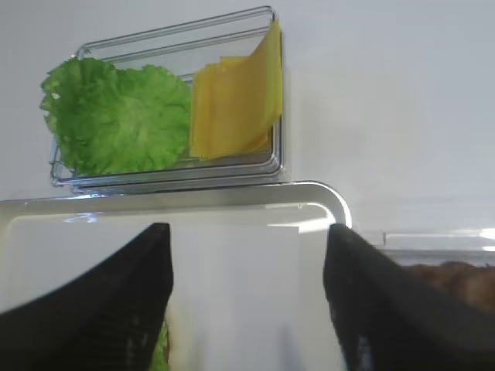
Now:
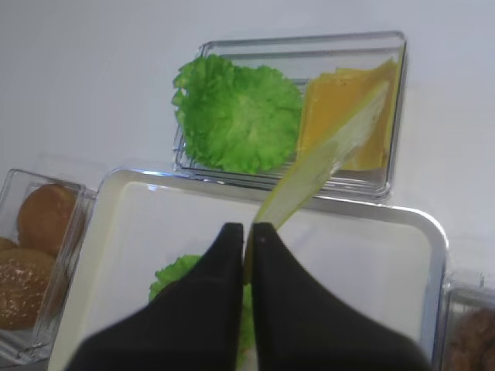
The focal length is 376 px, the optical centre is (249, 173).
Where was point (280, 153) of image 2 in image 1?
[173, 150]
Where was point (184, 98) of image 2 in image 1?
[55, 102]
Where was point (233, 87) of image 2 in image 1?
[118, 91]
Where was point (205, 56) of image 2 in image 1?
[80, 59]
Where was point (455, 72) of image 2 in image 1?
[334, 49]
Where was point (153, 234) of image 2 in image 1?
[46, 268]
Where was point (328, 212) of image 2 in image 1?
[232, 205]
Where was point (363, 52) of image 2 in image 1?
[241, 36]
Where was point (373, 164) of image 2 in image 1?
[261, 139]
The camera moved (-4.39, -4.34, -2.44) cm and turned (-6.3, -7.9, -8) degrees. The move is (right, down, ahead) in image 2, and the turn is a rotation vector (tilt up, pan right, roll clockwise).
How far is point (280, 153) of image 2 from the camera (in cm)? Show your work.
Match in image 1: (173, 150)
Lens distortion: small
Without the rotation = (173, 150) rotated by (6.3, 7.9, 8) degrees = (232, 102)
Shift in y = 102 - 153 = -51 px
Pixels from centre = 102 - 173 = -71 px
Depth = (focal length × move down - pixels from centre × move ahead) / shift = (376 × (-4.34) - (-71) × (-2.44)) / (-51) = (-1631.84 - 173.24) / (-51) = -1805.08 / (-51) = 35.4 cm
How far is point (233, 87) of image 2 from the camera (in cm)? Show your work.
Match in image 1: (118, 91)
Lens distortion: small
Without the rotation = (118, 91) rotated by (6.3, 7.9, 8) degrees = (186, 36)
Shift in y = 36 - 87 = -51 px
Pixels from centre = 36 - 173 = -137 px
Depth = (focal length × move down - pixels from centre × move ahead) / shift = (376 × (-4.34) - (-137) × (-2.44)) / (-51) = (-1631.84 - 334.28) / (-51) = -1966.12 / (-51) = 38.6 cm
